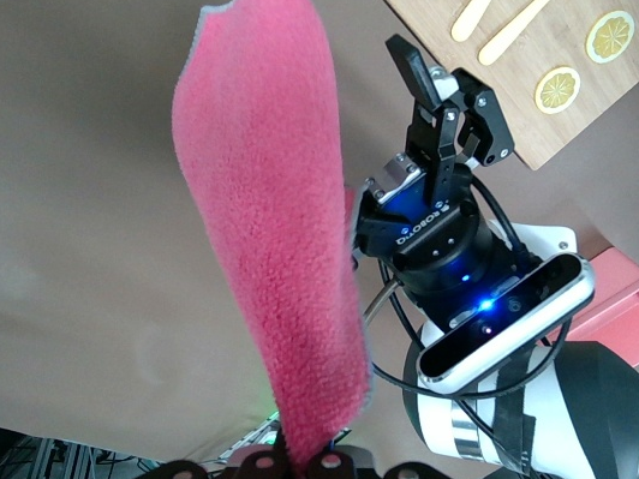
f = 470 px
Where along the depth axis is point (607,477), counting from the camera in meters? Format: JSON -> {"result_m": 0.340}
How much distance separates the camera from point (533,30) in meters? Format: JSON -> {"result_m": 0.534}
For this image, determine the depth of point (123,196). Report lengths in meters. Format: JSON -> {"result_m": 0.574}
